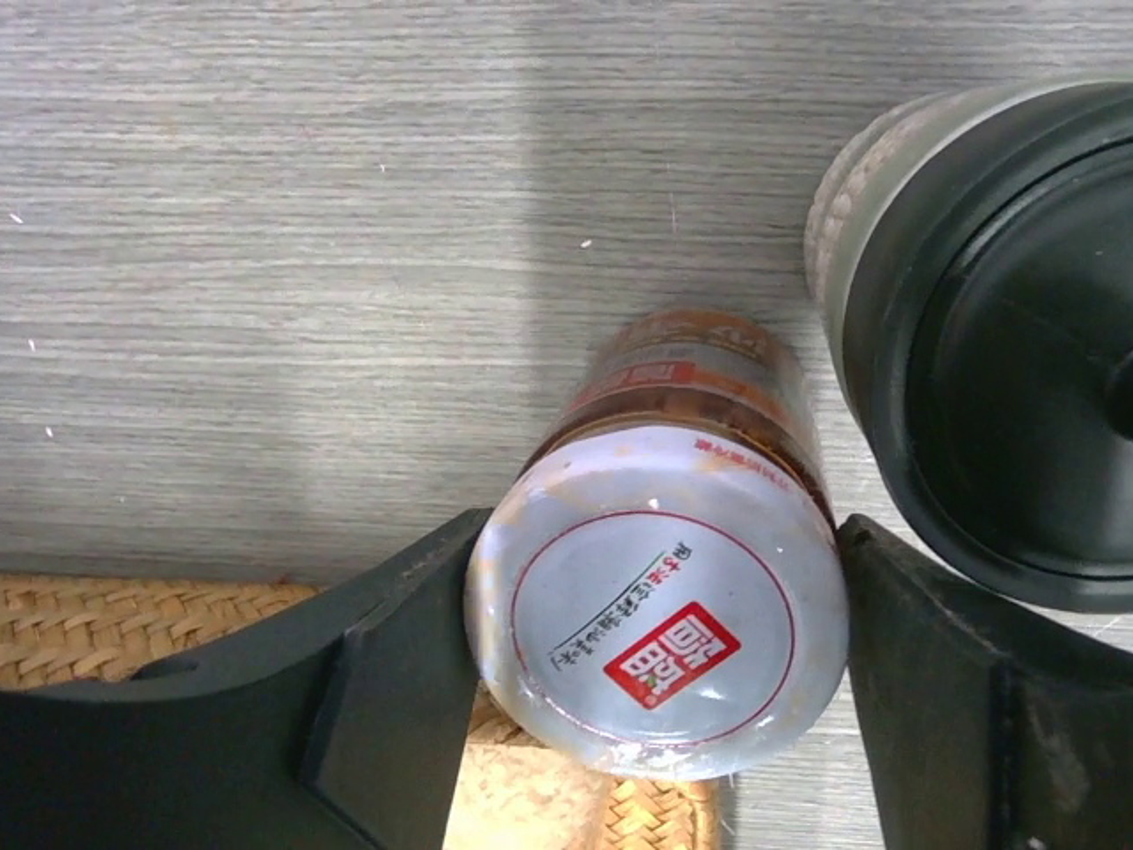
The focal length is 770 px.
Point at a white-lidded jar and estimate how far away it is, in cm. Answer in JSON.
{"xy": [655, 592], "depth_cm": 11.1}
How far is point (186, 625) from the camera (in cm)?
21.4
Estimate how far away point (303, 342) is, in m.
0.21
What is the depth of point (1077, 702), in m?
0.06
